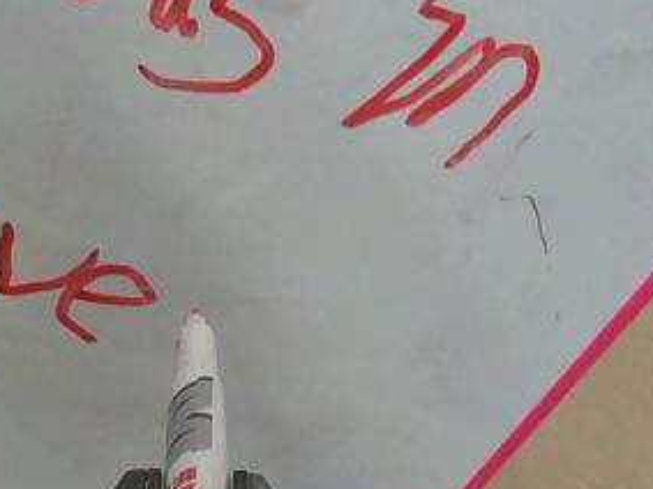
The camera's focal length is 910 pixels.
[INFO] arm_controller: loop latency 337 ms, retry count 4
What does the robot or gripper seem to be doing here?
It seems to be writing on a whiteboard with a marker.
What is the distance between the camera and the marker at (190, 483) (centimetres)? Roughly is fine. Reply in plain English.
Depth: 13 cm.
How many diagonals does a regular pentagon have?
A regular pentagon has five diagonals.
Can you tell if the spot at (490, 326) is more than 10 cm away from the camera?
Yes
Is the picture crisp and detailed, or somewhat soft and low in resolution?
Somewhat soft and low-resolution
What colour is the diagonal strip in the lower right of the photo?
The strip is bright pink.
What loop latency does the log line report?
The log line reports a loop latency of 337 ms.
